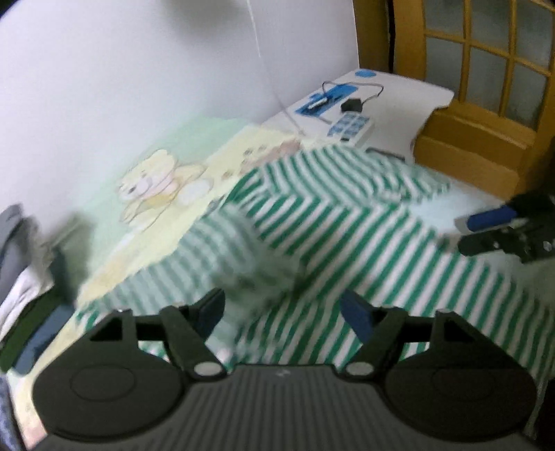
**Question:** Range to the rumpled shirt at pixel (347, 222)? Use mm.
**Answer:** about 282 mm

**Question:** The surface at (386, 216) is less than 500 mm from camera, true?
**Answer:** yes

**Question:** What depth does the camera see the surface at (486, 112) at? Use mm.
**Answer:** about 894 mm

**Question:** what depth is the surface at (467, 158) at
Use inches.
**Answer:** about 44.2 in

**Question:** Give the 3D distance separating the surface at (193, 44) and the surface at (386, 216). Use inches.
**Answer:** about 22.8 in

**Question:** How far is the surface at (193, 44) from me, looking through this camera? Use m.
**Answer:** about 0.469 m

